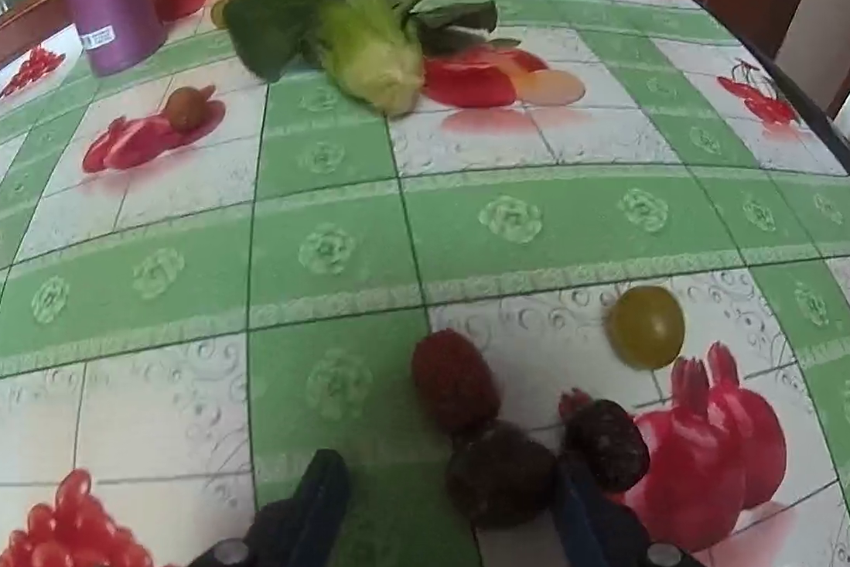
If the photo is revealed on screen with a downward wipe, which of the green grape located at column 646, row 325 or the dark berry shows up first?
the green grape

If paper is unrolled rightward across the image from beyond both, which of the dark berry or the leafy cabbage vanishes under it first?
the leafy cabbage

If the dark berry and the leafy cabbage were slid sideways until both sat on one line of sight from the camera, which would be hidden behind the other, the dark berry or the leafy cabbage?
the leafy cabbage

Counting pixel rows from the top of the image, which of the green grape located at column 646, row 325 or the dark berry has the lower row index?
the green grape

In a depth visualization where nearer surfaces are drawn brighter, which would appear darker, the dark berry or the leafy cabbage?
the leafy cabbage

Poking the green grape located at column 646, row 325 so it moves toward the image's vertical centre line: left or right side?
right

